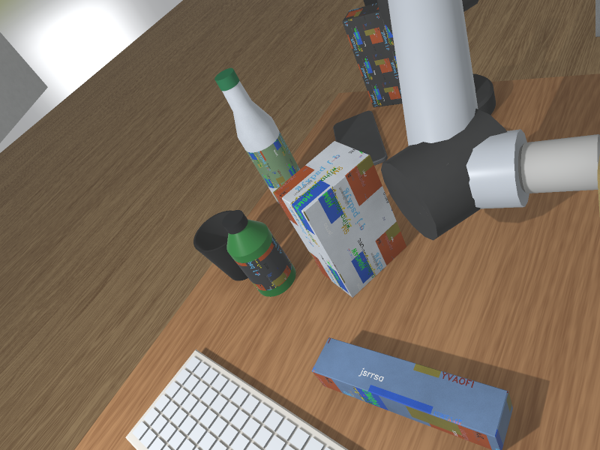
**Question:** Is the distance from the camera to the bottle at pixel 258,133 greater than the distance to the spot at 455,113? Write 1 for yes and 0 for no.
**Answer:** 1

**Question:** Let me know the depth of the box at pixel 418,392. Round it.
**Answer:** 0.43m from the camera.

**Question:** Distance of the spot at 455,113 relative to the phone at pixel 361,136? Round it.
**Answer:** About 0.36m, straight-line.

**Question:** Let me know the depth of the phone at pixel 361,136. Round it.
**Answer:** Looks like 0.80m.

